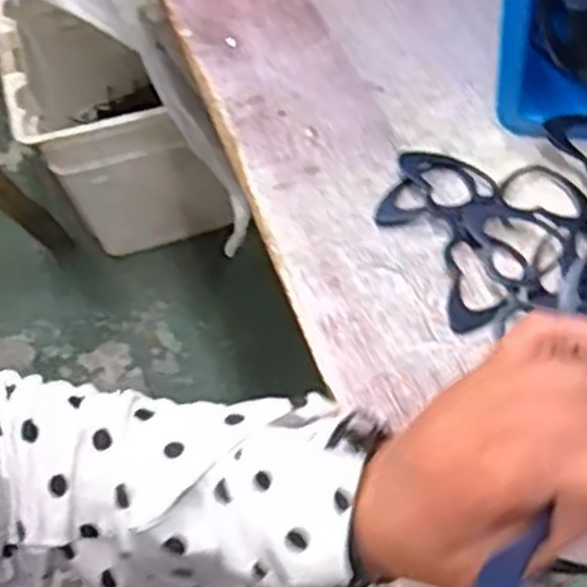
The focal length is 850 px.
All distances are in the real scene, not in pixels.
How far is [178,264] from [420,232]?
981 millimetres

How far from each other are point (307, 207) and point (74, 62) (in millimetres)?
1205

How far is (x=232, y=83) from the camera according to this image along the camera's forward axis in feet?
2.288

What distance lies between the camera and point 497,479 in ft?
0.793

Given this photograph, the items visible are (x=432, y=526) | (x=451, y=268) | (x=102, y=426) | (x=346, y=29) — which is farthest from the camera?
(x=346, y=29)

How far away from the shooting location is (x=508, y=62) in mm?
574

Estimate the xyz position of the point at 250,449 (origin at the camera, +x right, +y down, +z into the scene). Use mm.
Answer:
(-16, 62, 339)

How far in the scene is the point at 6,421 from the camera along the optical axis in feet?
1.202

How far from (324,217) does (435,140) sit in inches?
4.31

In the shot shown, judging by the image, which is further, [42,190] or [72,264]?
[42,190]

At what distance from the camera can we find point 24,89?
1353 millimetres

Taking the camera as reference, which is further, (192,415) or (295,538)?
(192,415)

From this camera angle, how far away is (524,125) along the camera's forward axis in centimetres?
61.7

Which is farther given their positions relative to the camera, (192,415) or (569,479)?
(192,415)

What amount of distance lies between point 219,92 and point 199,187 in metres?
0.733

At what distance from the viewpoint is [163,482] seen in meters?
0.343

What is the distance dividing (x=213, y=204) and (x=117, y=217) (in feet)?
0.528

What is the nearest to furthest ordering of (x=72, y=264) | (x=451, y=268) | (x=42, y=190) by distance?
(x=451, y=268), (x=72, y=264), (x=42, y=190)

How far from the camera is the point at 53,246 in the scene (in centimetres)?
152.9

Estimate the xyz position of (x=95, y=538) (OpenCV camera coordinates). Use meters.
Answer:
(-0.080, 0.101, 0.357)

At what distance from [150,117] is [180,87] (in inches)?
13.16

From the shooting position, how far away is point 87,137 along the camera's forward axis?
1317 millimetres

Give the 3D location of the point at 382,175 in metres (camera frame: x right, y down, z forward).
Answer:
(0.065, -0.085, 0.619)
